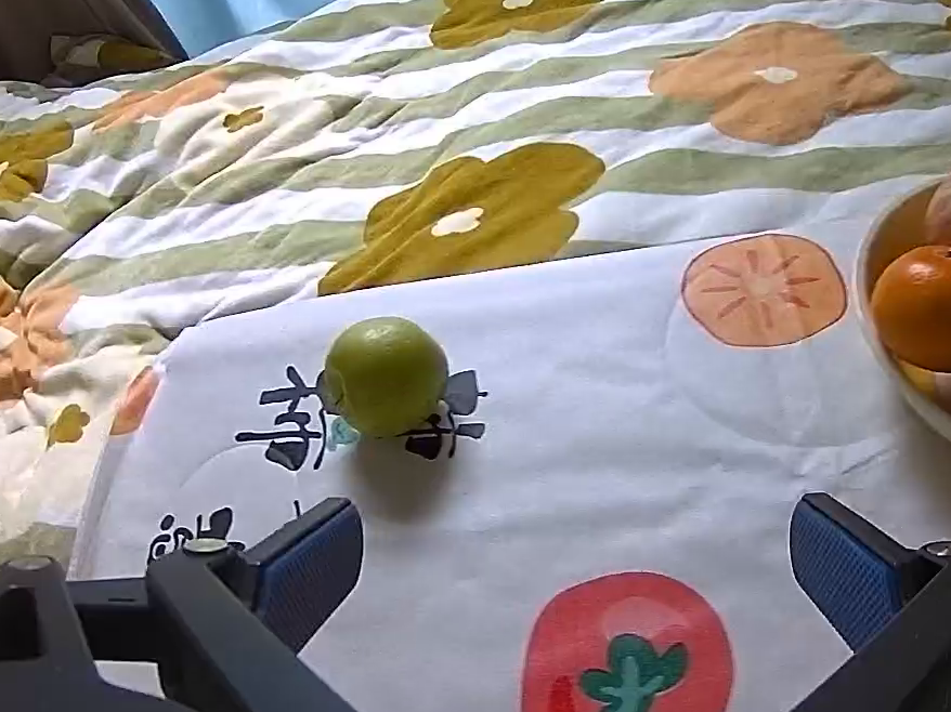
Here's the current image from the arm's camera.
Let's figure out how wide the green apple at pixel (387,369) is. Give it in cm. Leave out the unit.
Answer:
5.4
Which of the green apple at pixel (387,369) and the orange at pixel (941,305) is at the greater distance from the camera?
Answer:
green apple
